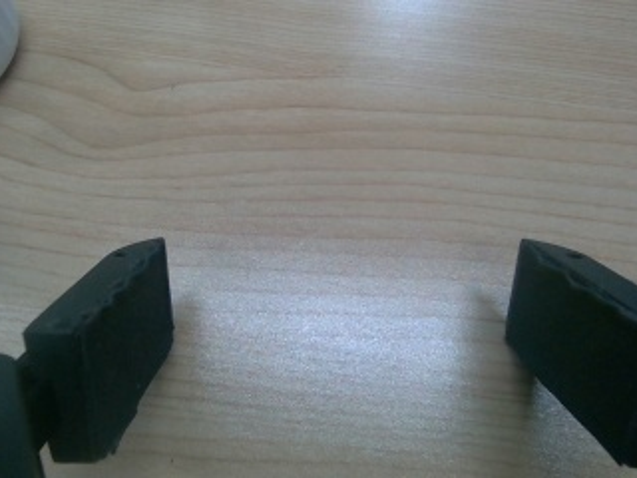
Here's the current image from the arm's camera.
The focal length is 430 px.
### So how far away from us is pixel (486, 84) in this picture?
Looks like 14.6cm.

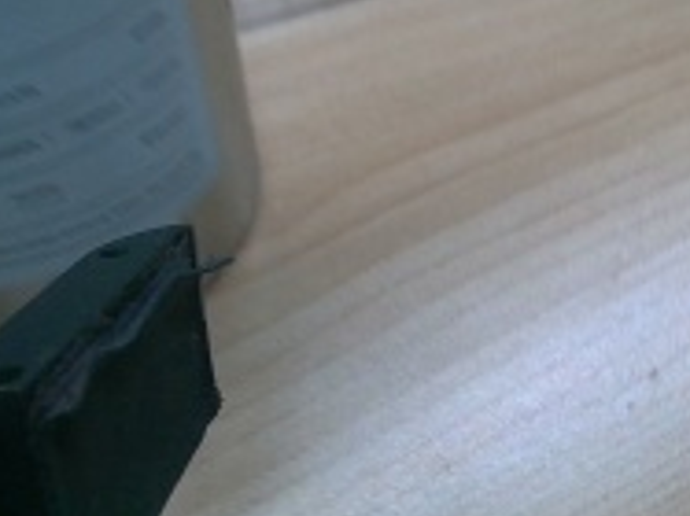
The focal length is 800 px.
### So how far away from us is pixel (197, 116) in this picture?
Looks like 14.5cm.

